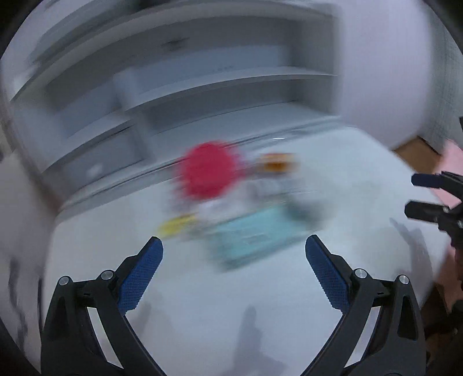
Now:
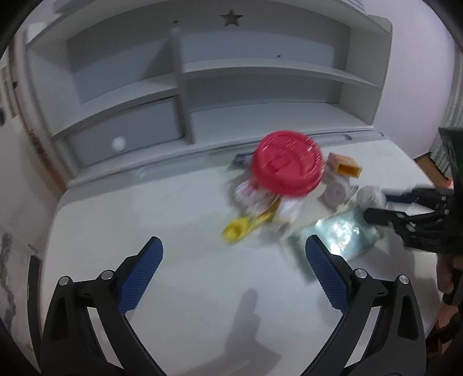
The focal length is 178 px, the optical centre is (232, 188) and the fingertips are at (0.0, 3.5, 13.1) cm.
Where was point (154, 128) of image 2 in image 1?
[121, 154]
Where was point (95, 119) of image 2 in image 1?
[76, 152]
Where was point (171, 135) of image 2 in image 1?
[134, 158]
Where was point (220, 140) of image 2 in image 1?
[174, 157]
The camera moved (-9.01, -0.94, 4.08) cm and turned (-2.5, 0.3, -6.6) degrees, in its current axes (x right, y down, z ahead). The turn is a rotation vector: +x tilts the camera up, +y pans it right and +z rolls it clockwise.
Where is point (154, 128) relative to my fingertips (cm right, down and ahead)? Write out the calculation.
Same point in image 1: (121, 154)
Lens distortion: too large to triangulate
Depth by eye ≈ 26.5 cm
Right of the camera ≈ -12.9 cm
Down from the camera ≈ -9.9 cm
From the fingertips = (right, down, depth) - fingertips = (-12.9, -9.9, 26.5) - (0.0, 3.5, 13.1) = (-12.9, -13.4, 13.4) cm
Between the fingers? no
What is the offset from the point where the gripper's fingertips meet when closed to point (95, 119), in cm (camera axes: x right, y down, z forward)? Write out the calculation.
Same point in image 1: (76, 152)
Lens distortion: too large to triangulate
Depth by eye ≈ 20.3 cm
Right of the camera ≈ -21.7 cm
Down from the camera ≈ -10.9 cm
From the fingertips = (right, down, depth) - fingertips = (-21.7, -10.9, 20.3) - (0.0, 3.5, 13.1) = (-21.7, -14.4, 7.2) cm
Between the fingers? no
